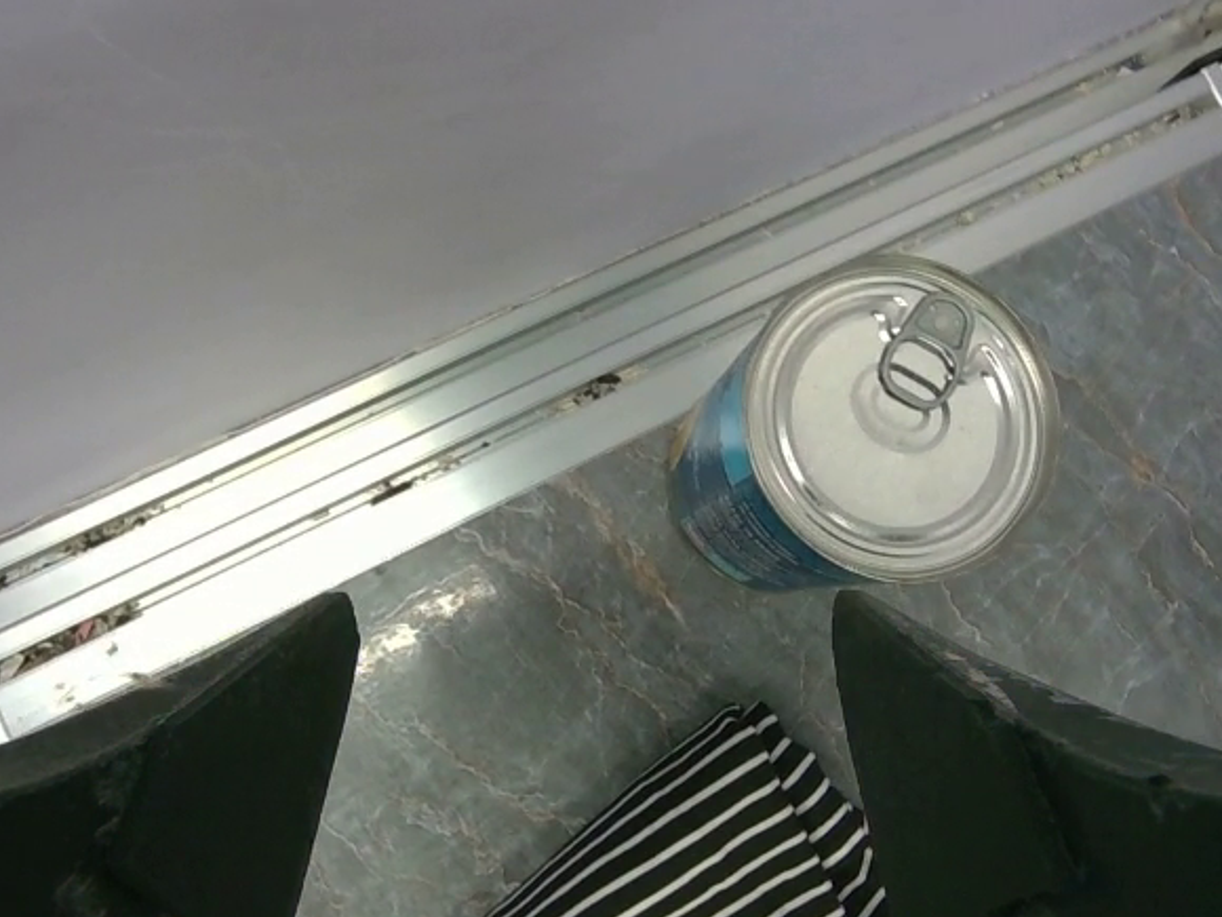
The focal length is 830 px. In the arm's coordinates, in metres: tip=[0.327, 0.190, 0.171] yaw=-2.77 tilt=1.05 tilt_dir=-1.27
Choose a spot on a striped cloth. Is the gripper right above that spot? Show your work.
Striped cloth: at (719, 890)
Where the gripper would land: (542, 625)
Gap right in the picture ~ 0.054 m
Gap up in the picture ~ -0.084 m
Picture right, in the arm's axes = (cos(yaw), sin(yaw)) = (cos(-2.77), sin(-2.77)) = (-0.932, -0.363)
Picture up, in the arm's axes = (-sin(yaw), cos(yaw)) = (0.363, -0.932)
Move = gap right * picture right + gap up * picture up = 0.054 * (-0.932, -0.363) + (-0.084) * (0.363, -0.932) = (-0.081, 0.059) m
Target = tip + move = (0.327, 0.190) + (-0.081, 0.059) = (0.246, 0.249) m
Length of the move = sqrt((-0.081)**2 + 0.059**2) = 0.100 m
Lined up (within 0.02 m)? 0.100 >= 0.02, so no
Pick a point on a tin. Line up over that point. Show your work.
Tin: at (873, 443)
Where the gripper would land: (542, 625)
Gap right in the picture ~ 0.078 m
Gap up in the picture ~ 0.044 m
Picture right, in the arm's axes = (cos(yaw), sin(yaw)) = (cos(-2.77), sin(-2.77)) = (-0.932, -0.363)
Picture up, in the arm's axes = (-sin(yaw), cos(yaw)) = (0.363, -0.932)
Move = gap right * picture right + gap up * picture up = 0.078 * (-0.932, -0.363) + 0.044 * (0.363, -0.932) = (-0.057, -0.069) m
Target = tip + move = (0.327, 0.190) + (-0.057, -0.069) = (0.270, 0.121) m
Length of the move = sqrt((-0.057)**2 + (-0.069)**2) = 0.089 m
Lined up before the move (within 0.02 m)? 0.089 >= 0.02, so no
